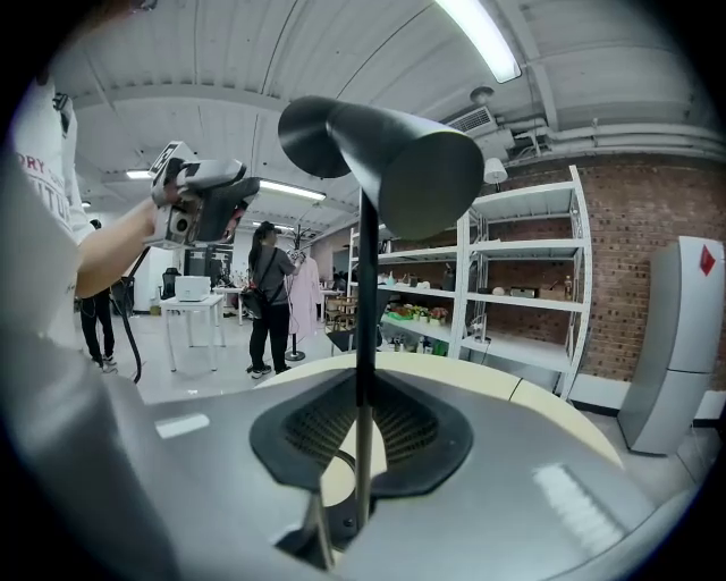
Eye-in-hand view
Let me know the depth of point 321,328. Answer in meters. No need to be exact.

3.6 m

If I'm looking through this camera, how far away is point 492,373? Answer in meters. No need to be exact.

0.6 m

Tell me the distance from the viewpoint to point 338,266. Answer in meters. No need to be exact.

4.0 m

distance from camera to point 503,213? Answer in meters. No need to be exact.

1.4 m

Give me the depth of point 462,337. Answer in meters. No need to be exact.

1.3 m

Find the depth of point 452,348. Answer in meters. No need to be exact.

1.4 m

